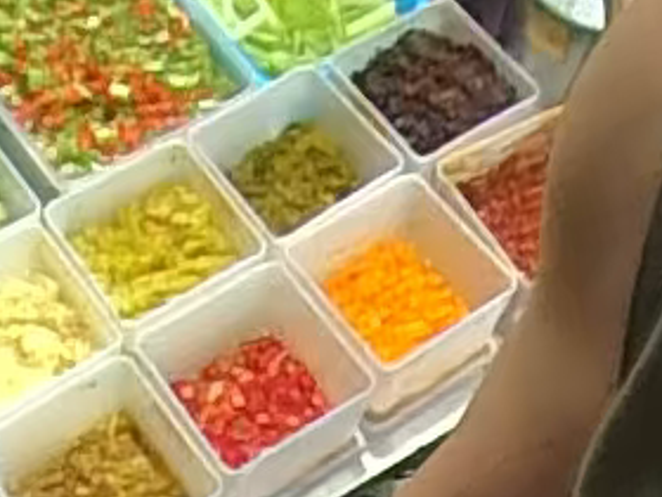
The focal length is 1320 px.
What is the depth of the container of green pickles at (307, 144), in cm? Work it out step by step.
Edges: (231, 187), (357, 111)
True size ≈ 10.5 cm
Size in pixels = √((357 − 231)² + (187 − 111)²) = 147 px
Distance = focal length × true size ÷ size in pixels = 1320 × 10.5 ÷ 147 = 94.3 cm
